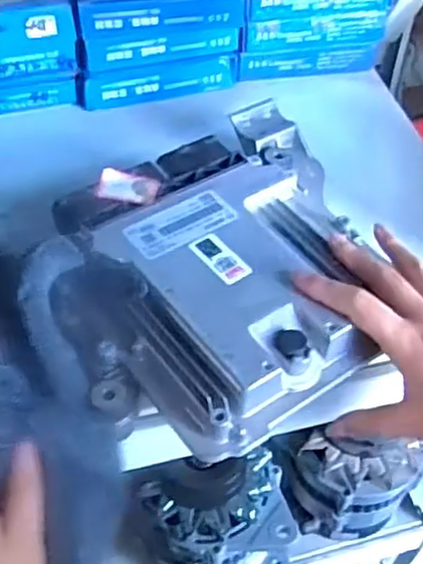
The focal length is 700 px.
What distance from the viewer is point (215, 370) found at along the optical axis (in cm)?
38.8

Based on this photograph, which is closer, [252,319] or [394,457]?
[252,319]

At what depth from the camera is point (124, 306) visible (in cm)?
41.4

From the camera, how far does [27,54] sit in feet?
1.959

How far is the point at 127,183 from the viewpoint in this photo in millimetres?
468

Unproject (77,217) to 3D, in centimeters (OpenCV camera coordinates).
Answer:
(-8.3, -4.0, 45.4)

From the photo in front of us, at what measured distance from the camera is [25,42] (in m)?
0.590

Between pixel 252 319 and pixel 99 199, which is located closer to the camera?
pixel 252 319

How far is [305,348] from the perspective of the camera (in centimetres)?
39.4

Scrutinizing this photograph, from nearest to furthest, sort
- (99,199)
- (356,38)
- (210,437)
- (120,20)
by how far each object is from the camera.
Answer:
(210,437)
(99,199)
(120,20)
(356,38)

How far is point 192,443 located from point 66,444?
0.068m

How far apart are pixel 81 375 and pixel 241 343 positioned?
0.304ft

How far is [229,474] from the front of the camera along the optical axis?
25.19 inches

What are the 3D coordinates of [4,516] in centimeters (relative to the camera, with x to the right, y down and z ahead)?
(-10.7, 12.2, 36.4)

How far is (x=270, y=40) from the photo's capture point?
0.635 meters

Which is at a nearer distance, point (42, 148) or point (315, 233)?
point (315, 233)

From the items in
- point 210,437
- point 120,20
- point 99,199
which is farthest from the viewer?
point 120,20

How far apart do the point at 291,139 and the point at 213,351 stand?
23.2cm

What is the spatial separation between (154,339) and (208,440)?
0.065 meters

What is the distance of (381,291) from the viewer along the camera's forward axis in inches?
16.34

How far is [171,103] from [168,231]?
0.770ft

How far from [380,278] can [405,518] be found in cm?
44.2

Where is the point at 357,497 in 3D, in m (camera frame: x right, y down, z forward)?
(0.140, 0.207, 0.651)
